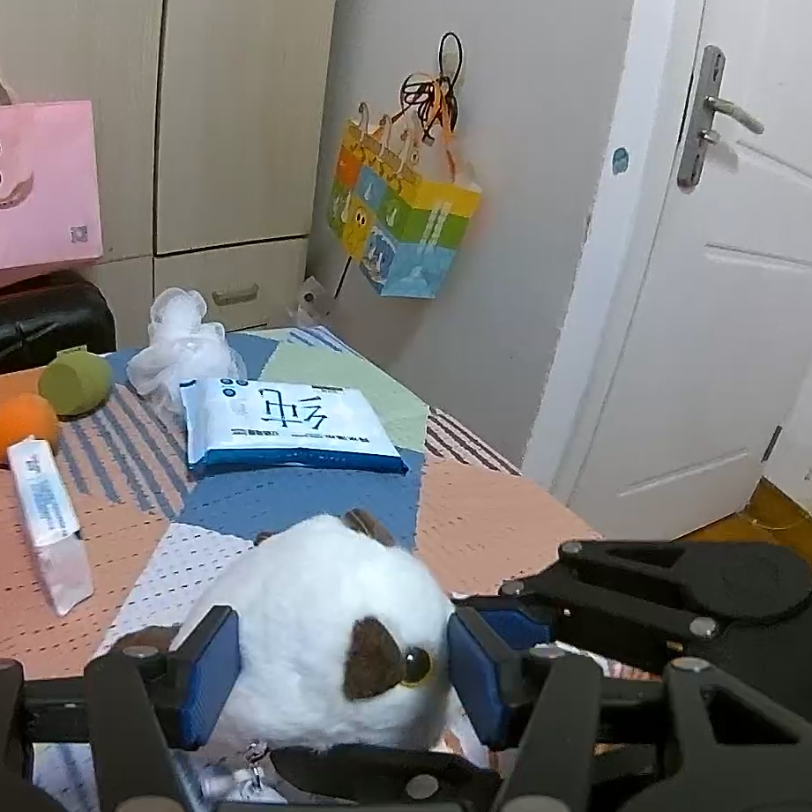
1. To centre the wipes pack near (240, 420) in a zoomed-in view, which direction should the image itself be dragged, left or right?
right
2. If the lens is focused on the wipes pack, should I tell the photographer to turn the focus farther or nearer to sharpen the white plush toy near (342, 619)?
nearer
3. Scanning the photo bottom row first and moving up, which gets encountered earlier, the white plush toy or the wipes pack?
the white plush toy
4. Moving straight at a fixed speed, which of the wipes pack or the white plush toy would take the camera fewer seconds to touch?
the white plush toy
